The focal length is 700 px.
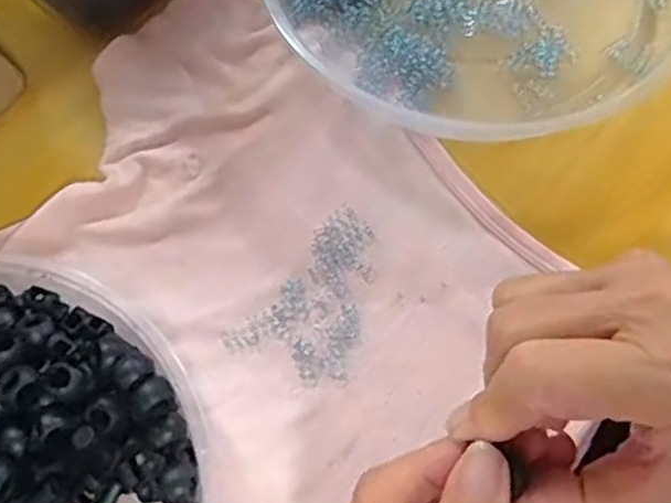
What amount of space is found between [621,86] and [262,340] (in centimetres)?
22.0

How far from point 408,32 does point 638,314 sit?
21.8 centimetres

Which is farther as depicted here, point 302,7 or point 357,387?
point 302,7

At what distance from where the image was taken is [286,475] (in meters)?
0.313

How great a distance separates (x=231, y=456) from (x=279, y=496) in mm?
27

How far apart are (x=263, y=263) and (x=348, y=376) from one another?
6.8cm

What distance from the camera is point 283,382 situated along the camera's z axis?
32.6 cm

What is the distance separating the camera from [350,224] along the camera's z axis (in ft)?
1.130

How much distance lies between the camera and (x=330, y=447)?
316 mm

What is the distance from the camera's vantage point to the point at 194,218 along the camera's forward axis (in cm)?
35.5

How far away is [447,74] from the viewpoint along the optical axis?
35.6cm

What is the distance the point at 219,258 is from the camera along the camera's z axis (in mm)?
347

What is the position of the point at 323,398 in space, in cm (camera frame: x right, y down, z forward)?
(-0.5, 6.5, 32.2)

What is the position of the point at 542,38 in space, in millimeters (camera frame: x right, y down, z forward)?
(110, -113, 358)

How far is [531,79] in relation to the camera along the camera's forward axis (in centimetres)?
34.9

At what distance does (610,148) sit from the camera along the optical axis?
34.0 centimetres

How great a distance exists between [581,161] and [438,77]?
0.083 m

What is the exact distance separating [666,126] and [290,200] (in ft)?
0.637

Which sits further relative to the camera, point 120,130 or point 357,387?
point 120,130

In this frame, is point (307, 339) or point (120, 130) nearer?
point (307, 339)

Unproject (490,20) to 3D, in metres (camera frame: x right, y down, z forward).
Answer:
(0.084, -0.124, 0.364)
